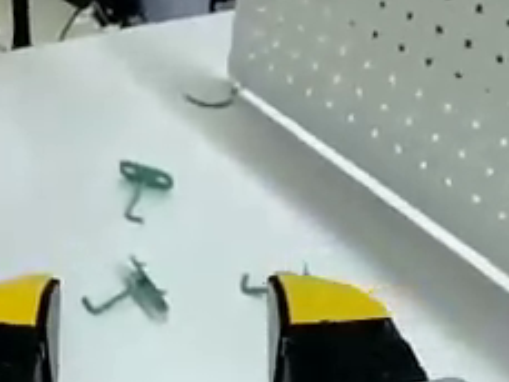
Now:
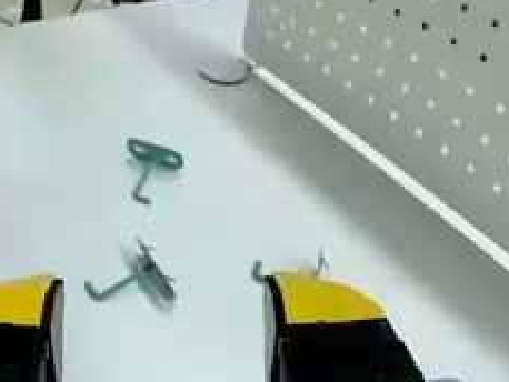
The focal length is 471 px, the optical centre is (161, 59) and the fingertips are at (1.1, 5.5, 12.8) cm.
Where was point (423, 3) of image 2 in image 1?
[400, 25]
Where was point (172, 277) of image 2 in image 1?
[165, 291]
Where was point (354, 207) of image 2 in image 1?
[338, 221]
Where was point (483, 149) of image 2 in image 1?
[460, 163]
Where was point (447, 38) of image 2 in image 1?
[424, 58]
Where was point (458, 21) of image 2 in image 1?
[434, 41]
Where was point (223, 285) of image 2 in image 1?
[216, 297]
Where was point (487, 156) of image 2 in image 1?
[465, 169]
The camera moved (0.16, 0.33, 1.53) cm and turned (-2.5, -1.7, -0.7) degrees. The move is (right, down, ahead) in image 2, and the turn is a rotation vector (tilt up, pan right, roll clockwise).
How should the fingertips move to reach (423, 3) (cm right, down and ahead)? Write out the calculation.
In image 1: (400, 25)
Lens distortion: too large to triangulate
Depth ≈ 29.5 cm
Right of the camera ≈ 18.5 cm
Down from the camera ≈ -4.0 cm
Offset = (right, down, depth) - fingertips = (18.5, -4.0, 29.5) - (1.1, 5.5, 12.8) = (17.4, -9.5, 16.7) cm
Would closing now pinch that exact spot? no
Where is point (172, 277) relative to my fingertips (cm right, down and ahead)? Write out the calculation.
In image 1: (165, 291)
Lens distortion: too large to triangulate
Depth ≈ 25.7 cm
Right of the camera ≈ 0.7 cm
Down from the camera ≈ 12.9 cm
Offset = (right, down, depth) - fingertips = (0.7, 12.9, 25.7) - (1.1, 5.5, 12.8) = (-0.4, 7.4, 12.9) cm
Would closing now pinch that exact spot? no
